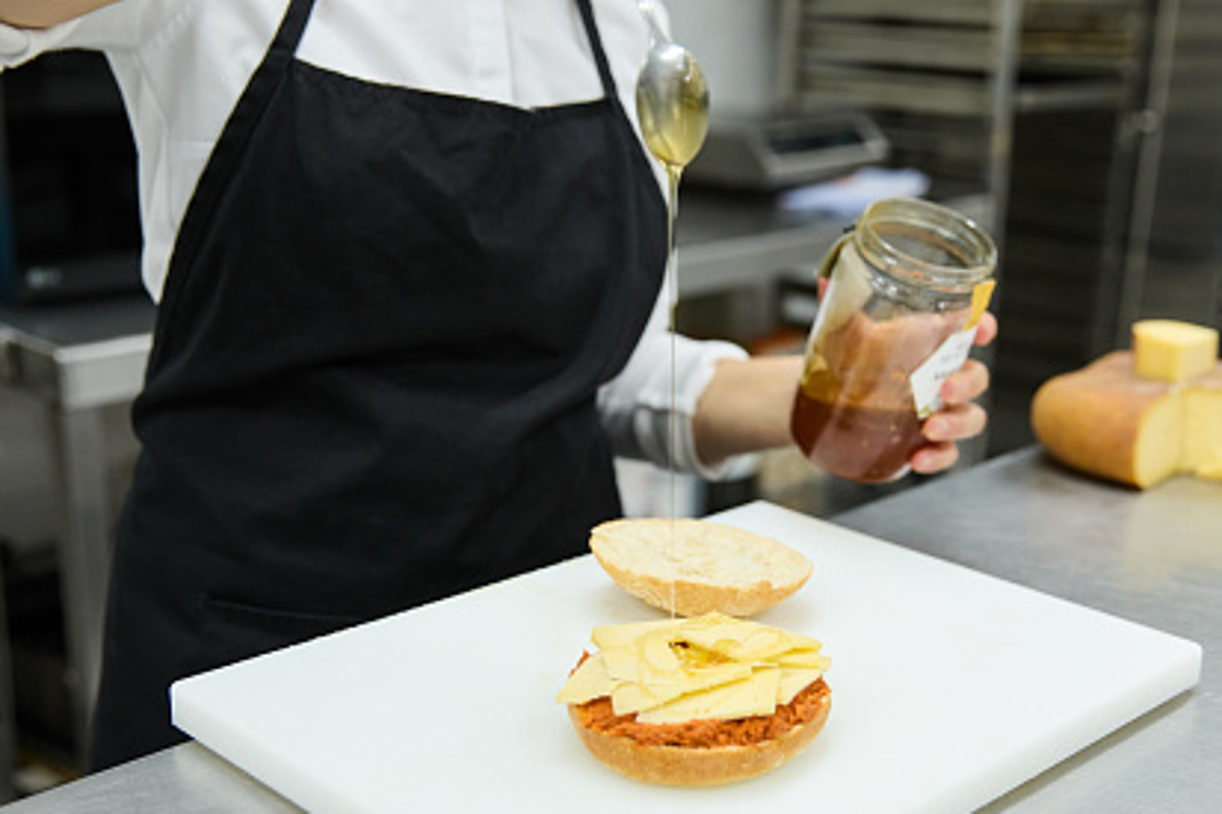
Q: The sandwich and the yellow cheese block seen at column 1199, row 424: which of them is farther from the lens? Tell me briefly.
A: Farther: the yellow cheese block
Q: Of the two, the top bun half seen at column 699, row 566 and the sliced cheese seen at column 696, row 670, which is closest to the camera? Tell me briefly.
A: The sliced cheese is nearer the lens.
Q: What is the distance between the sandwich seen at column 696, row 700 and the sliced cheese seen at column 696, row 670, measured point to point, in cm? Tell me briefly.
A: My estimate is 2.2 cm.
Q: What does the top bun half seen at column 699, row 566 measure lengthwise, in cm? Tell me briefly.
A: Best guess, 10.9 cm.
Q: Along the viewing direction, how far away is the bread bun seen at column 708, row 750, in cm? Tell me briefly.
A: Somewhere near 96.5 cm.
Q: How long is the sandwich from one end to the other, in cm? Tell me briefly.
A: That's around 11.3 cm.
